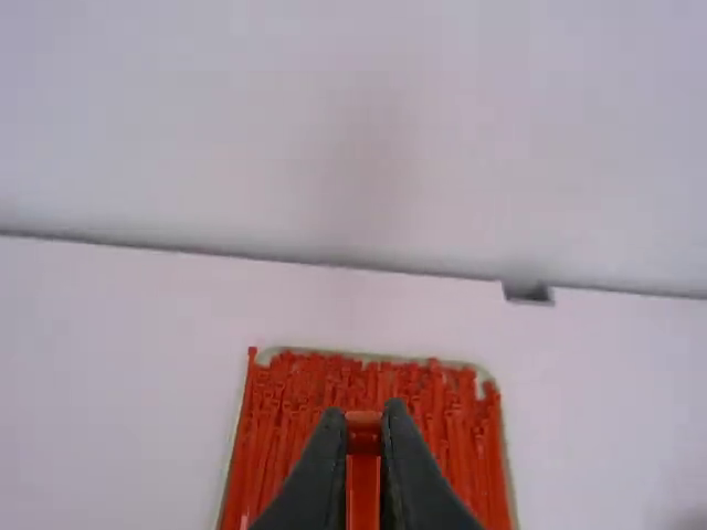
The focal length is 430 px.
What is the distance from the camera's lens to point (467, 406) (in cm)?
44.0

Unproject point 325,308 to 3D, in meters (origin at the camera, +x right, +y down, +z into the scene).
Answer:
(-0.044, 0.046, 0.503)

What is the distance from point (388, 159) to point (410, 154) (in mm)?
23

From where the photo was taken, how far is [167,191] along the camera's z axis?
47.8 centimetres

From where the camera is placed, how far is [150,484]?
374mm

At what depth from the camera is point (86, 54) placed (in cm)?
36.0

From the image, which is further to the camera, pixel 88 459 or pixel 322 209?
pixel 322 209

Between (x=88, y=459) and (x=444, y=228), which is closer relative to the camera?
(x=88, y=459)

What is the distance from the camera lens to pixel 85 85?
38.1cm

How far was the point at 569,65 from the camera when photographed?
1.180ft

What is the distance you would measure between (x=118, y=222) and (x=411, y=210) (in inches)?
13.85

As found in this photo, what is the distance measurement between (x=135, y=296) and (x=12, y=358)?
0.12 meters

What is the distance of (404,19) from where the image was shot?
1.099 ft

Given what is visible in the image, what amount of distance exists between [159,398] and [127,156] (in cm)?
24.8

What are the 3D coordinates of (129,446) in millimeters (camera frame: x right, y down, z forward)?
(-213, 162, 390)

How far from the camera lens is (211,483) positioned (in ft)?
1.24

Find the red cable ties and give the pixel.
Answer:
(441,402)

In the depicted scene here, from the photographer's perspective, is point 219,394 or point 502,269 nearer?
point 219,394
